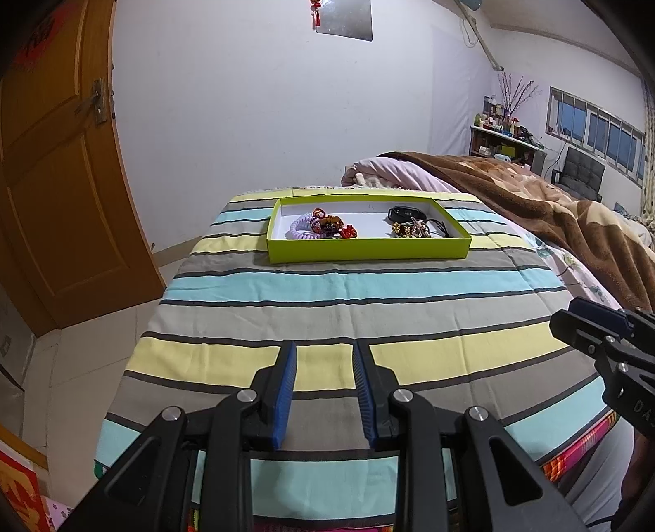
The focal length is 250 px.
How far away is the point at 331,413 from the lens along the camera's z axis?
16.3 centimetres

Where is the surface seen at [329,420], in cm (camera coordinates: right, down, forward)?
(0.2, 11.1, 15.8)

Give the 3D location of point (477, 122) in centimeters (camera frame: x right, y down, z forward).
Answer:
(147.1, -143.7, 188.8)

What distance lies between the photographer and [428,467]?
0.146 feet

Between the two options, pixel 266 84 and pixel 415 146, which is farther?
pixel 415 146

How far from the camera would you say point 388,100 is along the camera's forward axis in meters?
1.405

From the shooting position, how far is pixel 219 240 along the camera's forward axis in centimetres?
36.7

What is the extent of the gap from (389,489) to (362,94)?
5.613 ft

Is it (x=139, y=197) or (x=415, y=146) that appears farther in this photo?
(x=415, y=146)

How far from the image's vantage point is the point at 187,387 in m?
0.172

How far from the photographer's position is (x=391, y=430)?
2.55 inches

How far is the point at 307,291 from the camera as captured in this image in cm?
27.5

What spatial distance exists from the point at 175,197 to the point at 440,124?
78.65 inches

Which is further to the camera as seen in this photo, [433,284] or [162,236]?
[162,236]

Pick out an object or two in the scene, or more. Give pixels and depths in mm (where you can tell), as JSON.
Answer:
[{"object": "brown blanket", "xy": [534, 196]}, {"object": "striped cloth", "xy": [348, 287], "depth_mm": 280}, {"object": "wooden door", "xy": [59, 183]}, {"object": "pale purple coil bracelet", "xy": [300, 229]}, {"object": "black band", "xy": [406, 212]}, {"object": "shallow lime-green tray", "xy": [369, 249], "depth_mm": 310}]

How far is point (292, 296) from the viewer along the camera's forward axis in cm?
26.9

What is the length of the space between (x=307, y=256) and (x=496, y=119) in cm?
275.8

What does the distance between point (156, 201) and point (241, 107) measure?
644 millimetres
